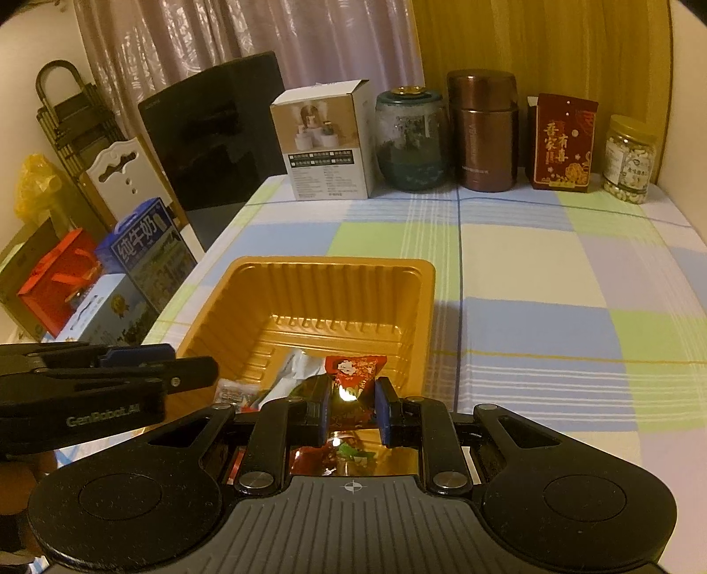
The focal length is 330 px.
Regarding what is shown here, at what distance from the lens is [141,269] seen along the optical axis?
72.9cm

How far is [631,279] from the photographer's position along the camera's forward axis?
30.2 centimetres

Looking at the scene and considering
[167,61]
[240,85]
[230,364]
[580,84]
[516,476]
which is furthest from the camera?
[167,61]

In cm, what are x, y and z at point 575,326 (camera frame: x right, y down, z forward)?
(23.0, 2.2, 28.3)

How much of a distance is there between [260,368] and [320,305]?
0.091m

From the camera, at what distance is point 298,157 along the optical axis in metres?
0.492

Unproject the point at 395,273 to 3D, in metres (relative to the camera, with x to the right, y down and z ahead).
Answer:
(0.041, -0.030, 0.304)

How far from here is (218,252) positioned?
1.623 feet

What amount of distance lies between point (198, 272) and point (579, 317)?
51.0 centimetres

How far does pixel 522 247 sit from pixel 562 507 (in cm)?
39.9

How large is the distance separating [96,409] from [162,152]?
907mm

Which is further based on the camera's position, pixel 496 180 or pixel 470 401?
pixel 496 180

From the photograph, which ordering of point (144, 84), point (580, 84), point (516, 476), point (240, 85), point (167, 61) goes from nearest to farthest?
point (516, 476) < point (580, 84) < point (240, 85) < point (167, 61) < point (144, 84)

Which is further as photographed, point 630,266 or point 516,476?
point 630,266

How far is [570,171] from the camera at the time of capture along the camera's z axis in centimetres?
42.0

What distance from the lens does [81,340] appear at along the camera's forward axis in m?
0.564

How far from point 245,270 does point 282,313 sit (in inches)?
2.52

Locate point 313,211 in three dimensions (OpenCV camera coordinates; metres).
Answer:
(-0.062, -0.155, 0.526)

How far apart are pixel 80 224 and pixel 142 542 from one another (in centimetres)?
205.2

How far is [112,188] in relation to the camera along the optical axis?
0.991m

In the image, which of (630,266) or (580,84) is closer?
(630,266)

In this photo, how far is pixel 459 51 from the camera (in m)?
0.405

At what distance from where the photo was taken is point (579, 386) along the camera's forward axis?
0.239m
